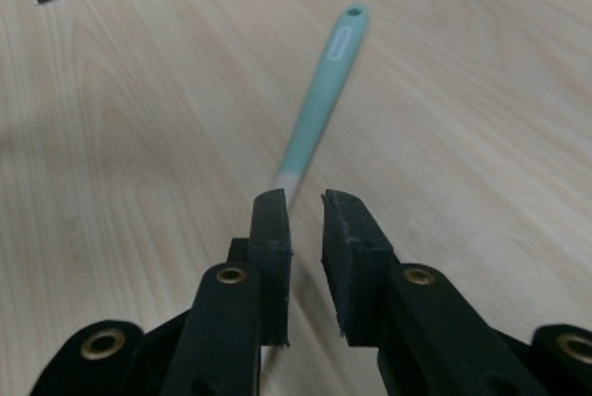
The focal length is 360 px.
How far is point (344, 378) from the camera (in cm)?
10.9
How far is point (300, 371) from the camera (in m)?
0.11
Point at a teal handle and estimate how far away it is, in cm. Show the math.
Pixel: (336, 60)
Endpoints: (312, 85), (338, 96)
Span in pixels = sqrt((338 - 312)^2 + (96 - 85)^2) = 28 px
True span: about 1.3 cm
Distance = focal length * true span / span in pixels = 360 * 1.3 / 28 = 16.7 cm
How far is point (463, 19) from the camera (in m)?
0.17
